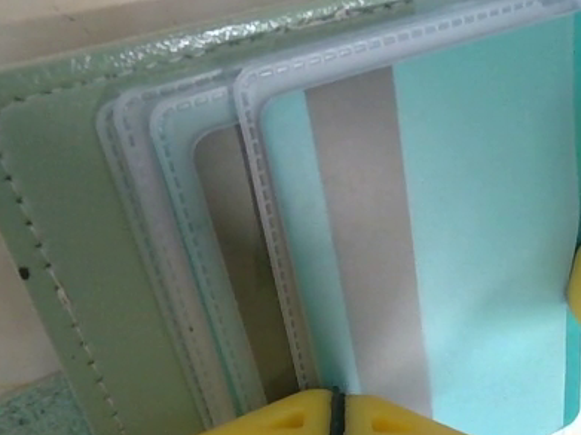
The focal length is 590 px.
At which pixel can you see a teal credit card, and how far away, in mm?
(492, 220), 94 mm

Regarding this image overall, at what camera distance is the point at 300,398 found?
3.44 inches

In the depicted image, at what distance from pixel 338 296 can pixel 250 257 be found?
15mm

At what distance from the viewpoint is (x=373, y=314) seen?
0.091 metres

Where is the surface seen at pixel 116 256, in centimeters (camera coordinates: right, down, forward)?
(-2.2, 0.5, 7.6)

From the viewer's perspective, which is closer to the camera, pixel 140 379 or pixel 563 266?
pixel 140 379

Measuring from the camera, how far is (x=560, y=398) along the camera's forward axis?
11.7 centimetres

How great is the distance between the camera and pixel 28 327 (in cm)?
8.0

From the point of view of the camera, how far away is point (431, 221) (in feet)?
0.293

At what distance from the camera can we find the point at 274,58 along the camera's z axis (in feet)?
0.244

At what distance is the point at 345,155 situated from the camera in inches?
3.16

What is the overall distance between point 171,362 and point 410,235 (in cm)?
4.0

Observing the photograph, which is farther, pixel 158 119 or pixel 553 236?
pixel 553 236

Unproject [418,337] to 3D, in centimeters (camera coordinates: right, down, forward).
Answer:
(2.1, 2.0, 9.6)

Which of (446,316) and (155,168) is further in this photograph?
(446,316)

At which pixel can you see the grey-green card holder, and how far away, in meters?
(46, 235), 0.073 meters

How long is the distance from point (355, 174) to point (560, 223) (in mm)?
43

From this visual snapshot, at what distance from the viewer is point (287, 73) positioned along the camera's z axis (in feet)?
0.242

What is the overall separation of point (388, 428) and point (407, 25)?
0.055 meters
